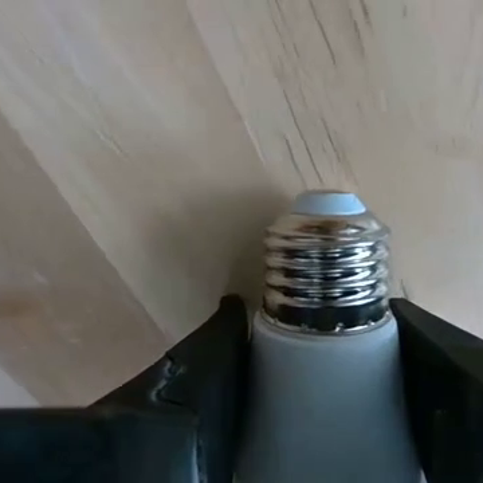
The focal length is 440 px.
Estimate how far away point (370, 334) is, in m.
0.082
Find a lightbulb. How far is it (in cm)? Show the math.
Location: (326, 336)
Edge pixels: (252, 337), (399, 337)
Apparent size = 399 - 252 = 147 px
True size ≈ 2.9 cm
Distance = focal length * true size / apparent size = 440 * 2.9 / 147 = 8.7 cm
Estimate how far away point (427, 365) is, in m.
0.080
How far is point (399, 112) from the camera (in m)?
0.092
